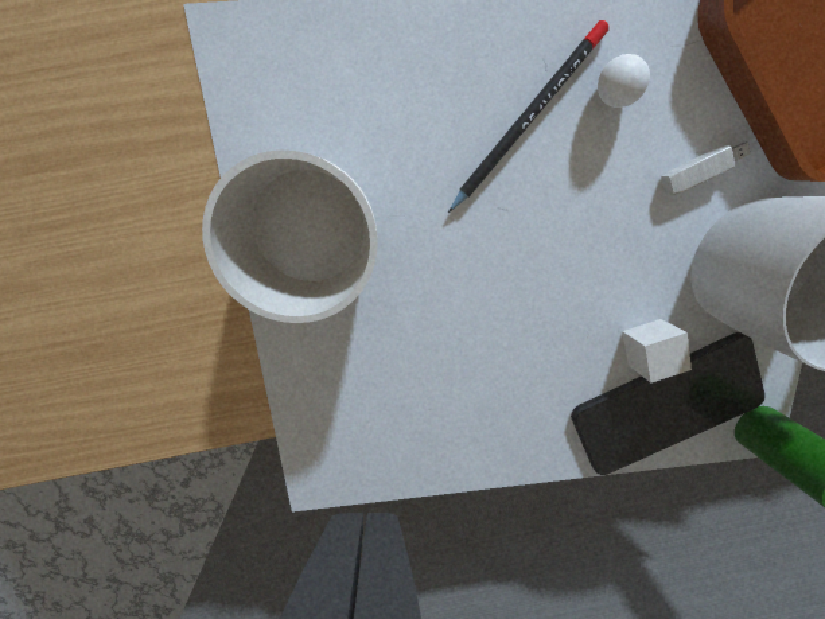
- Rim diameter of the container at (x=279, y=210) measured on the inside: 0.080 m
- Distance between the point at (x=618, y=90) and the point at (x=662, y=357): 0.174 m
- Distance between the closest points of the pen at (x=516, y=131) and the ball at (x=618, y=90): 0.012 m
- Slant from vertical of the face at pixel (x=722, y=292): 3 deg
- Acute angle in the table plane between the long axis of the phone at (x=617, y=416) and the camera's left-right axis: 26 deg
